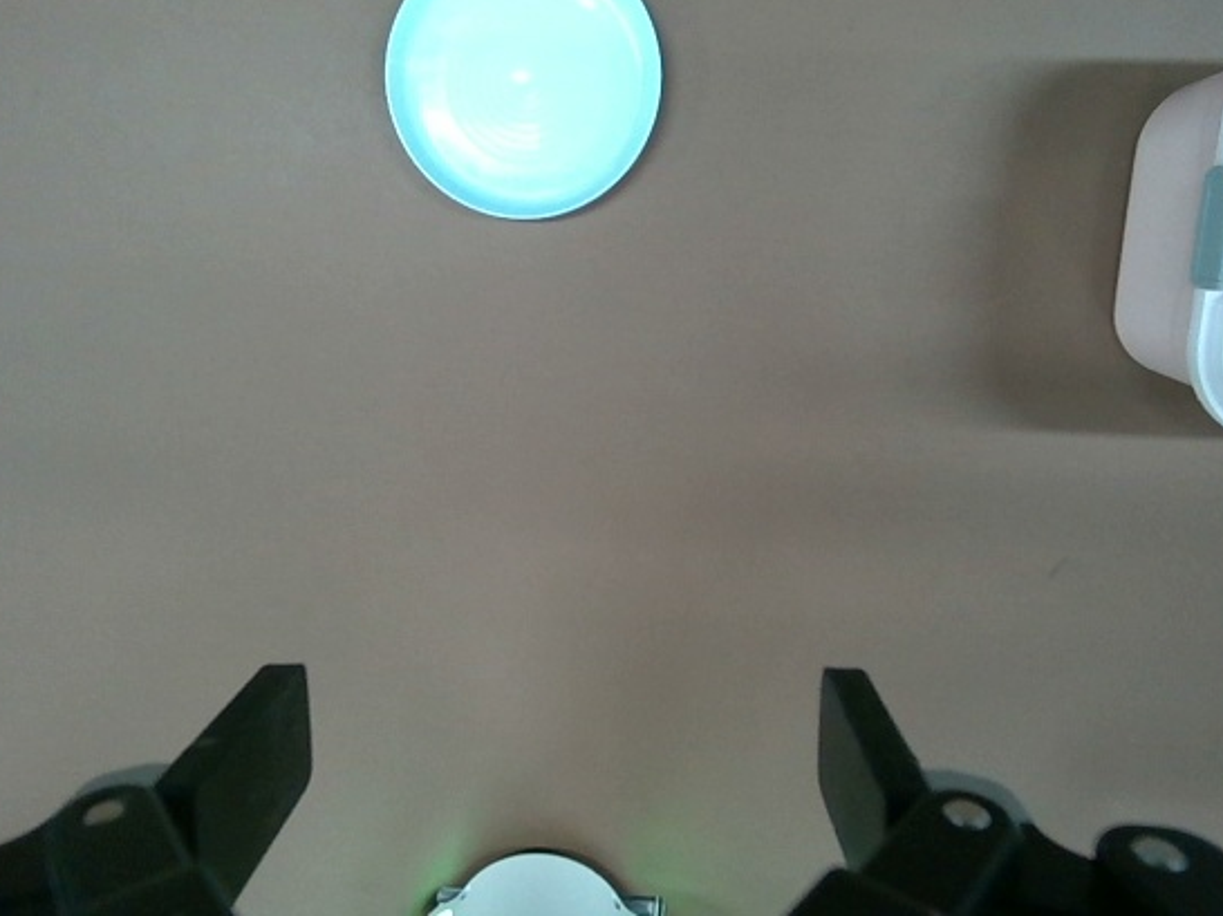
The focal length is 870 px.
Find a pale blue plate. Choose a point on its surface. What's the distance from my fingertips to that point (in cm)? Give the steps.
Where the fingertips would meet: pixel (564, 716), depth ≈ 16.4 cm
Pale blue plate: pixel (525, 72), depth ≈ 59.0 cm
Ahead = object depth - fingertip depth = 59.0 - 16.4 = 42.6 cm
Right of the fingertips ≈ -5.3 cm
Down from the fingertips ≈ -27.7 cm
Distance = √(ahead² + right² + down²) = √(42.6² + (-5.3)² + (-27.7)²) = 51.1 cm
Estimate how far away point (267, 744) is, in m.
0.13
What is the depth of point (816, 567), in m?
0.66
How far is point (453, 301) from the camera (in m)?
0.63
